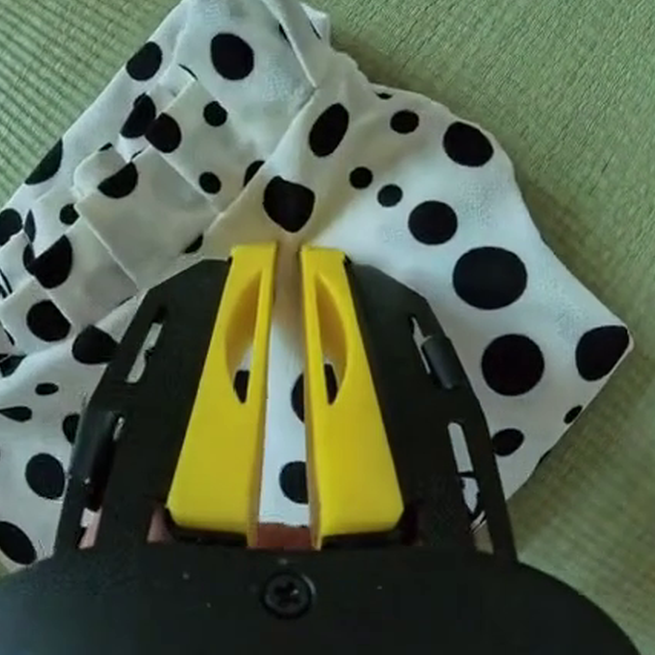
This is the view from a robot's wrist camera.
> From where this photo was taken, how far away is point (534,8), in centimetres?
19.0 centimetres
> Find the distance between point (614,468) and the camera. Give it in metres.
0.220 metres
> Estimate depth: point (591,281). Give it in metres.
0.210 metres
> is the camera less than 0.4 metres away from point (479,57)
yes
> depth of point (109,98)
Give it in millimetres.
178 millimetres
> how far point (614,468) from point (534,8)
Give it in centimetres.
27.1 centimetres
